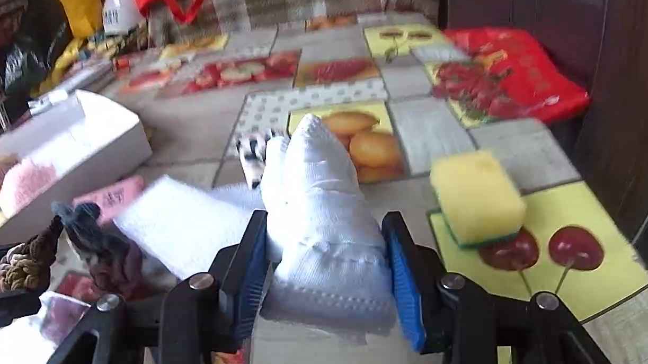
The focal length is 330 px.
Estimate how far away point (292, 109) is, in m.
0.34
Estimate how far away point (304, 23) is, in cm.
63.5
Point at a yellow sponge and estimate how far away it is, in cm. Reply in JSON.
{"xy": [482, 205], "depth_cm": 16.3}
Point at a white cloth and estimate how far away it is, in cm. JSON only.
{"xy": [331, 279], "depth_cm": 9.0}
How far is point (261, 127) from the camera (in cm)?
32.2
